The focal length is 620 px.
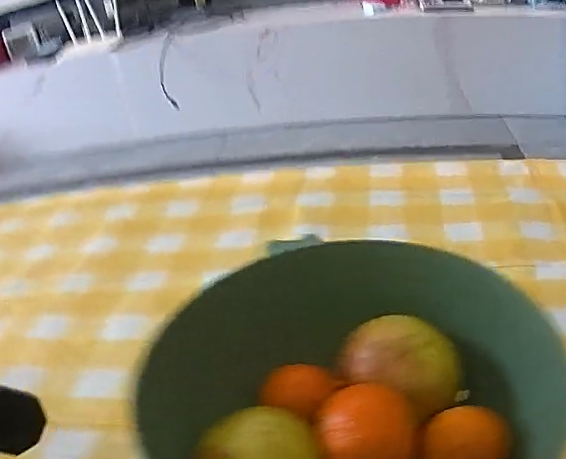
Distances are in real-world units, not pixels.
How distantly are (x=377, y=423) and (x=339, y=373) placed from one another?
0.214ft

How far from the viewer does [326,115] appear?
175.8 cm

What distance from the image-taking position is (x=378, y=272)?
338mm

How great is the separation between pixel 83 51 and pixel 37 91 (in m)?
0.187

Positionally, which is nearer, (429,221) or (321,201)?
(429,221)

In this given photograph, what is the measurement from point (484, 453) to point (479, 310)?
0.256 ft

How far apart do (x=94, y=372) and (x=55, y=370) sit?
0.031 m

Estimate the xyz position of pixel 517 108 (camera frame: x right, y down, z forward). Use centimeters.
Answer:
(66.5, -36.2, 167.7)

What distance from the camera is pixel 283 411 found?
27.6 centimetres

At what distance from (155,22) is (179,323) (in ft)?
5.658

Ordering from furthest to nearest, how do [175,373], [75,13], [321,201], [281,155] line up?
[75,13] → [281,155] → [321,201] → [175,373]

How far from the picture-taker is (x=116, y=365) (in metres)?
0.398

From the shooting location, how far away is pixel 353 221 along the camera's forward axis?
0.514 metres

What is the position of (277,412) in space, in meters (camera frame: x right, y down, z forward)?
(-0.002, 0.081, 0.270)

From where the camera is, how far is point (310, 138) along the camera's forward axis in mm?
1698

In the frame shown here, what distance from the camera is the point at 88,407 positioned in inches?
14.42

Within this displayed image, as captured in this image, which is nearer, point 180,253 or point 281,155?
point 180,253

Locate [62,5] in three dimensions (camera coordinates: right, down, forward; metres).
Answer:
(-0.686, -0.761, 1.874)

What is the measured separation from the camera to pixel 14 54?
1.937 m

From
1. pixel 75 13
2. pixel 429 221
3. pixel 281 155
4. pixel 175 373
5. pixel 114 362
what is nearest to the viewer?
pixel 175 373

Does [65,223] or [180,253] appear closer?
[180,253]

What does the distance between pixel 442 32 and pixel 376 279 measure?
143.9 cm

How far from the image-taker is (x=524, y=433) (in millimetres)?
270
